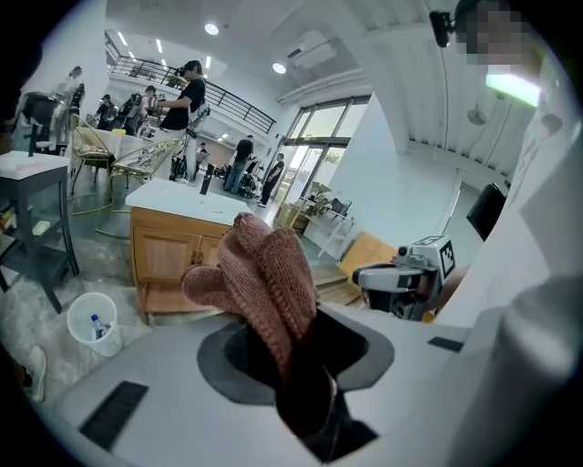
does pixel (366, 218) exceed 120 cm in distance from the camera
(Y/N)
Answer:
Y
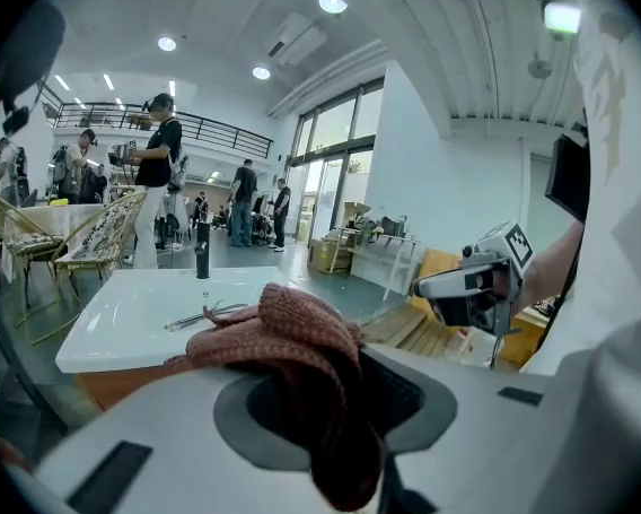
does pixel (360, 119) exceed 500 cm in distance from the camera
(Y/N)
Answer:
N
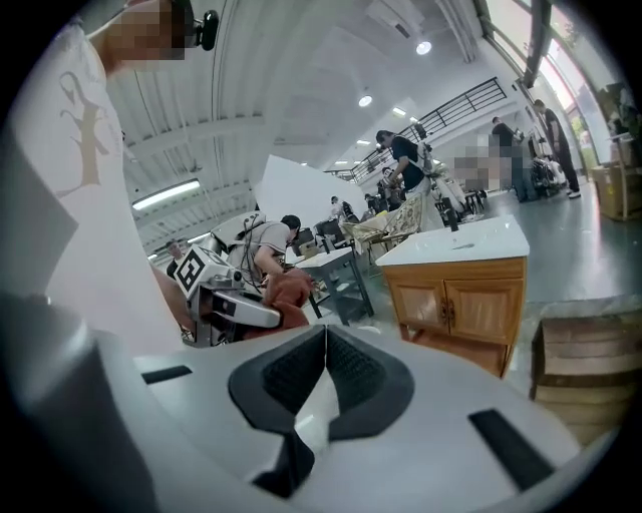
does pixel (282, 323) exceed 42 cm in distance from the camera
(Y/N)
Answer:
N
